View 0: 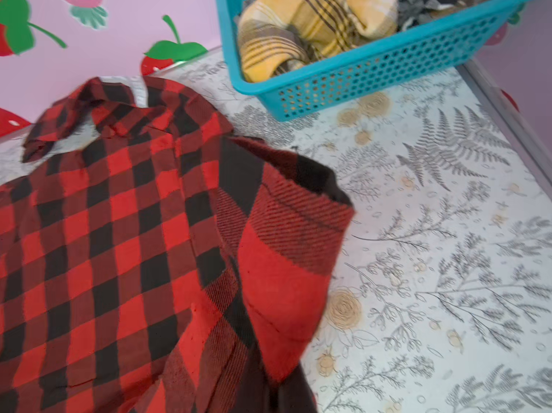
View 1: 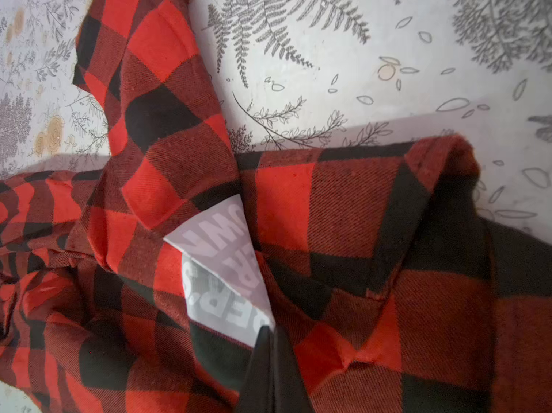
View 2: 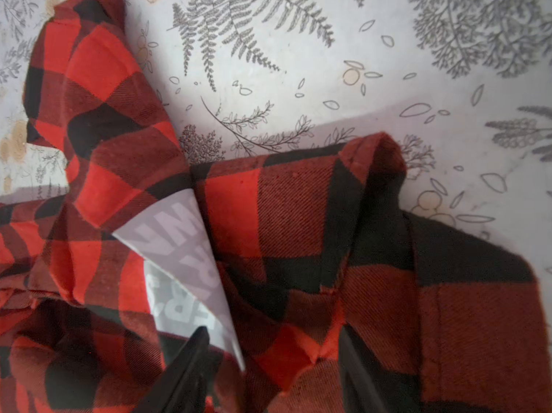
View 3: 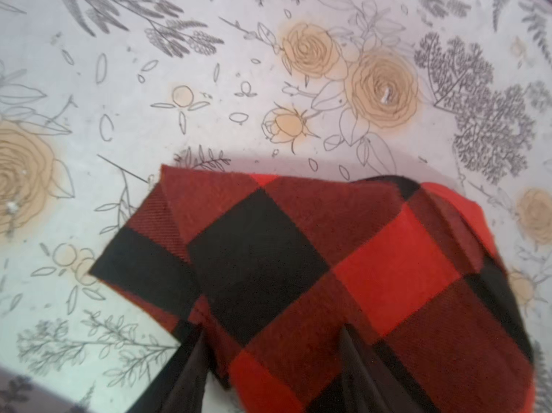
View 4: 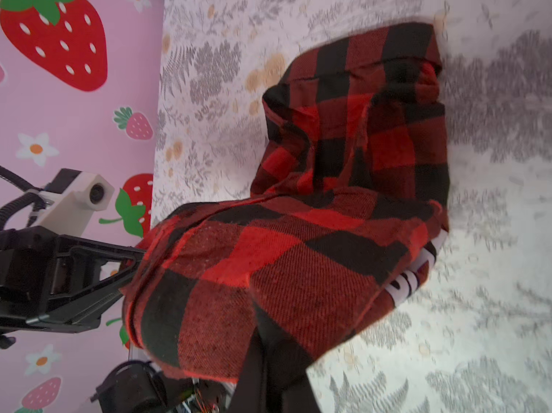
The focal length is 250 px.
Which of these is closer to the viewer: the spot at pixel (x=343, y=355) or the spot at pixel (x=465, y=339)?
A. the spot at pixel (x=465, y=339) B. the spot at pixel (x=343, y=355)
A
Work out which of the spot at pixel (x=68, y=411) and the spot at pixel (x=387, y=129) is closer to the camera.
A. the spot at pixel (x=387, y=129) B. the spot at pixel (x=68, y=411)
A
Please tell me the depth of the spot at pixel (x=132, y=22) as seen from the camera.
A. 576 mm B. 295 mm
A
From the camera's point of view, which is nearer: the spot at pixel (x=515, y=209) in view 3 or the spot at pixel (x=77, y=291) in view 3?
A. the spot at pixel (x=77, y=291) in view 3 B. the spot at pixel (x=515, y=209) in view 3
A
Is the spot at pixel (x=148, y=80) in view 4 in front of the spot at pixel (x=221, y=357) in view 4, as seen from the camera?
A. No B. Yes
A
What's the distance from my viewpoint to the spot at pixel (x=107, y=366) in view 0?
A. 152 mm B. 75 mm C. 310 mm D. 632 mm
C
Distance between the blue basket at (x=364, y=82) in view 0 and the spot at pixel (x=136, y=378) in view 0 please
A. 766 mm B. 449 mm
B
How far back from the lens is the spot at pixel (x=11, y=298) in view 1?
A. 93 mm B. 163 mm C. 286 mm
C
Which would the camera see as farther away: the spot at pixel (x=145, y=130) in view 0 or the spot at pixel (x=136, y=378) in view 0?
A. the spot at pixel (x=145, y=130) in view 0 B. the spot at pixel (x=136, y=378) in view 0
A
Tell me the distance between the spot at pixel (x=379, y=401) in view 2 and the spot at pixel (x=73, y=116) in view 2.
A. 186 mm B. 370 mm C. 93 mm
A
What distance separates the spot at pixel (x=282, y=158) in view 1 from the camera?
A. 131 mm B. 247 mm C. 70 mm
A
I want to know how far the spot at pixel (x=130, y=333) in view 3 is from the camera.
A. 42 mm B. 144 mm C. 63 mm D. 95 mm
D
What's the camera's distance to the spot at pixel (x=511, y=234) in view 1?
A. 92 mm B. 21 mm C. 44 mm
A
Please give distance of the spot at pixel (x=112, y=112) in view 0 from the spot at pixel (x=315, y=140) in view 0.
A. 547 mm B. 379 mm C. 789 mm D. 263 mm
B
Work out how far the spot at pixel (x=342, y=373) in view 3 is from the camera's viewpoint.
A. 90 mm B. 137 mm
A
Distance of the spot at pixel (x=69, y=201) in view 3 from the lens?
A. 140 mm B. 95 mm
B
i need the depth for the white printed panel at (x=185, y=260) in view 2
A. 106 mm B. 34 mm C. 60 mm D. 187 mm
A
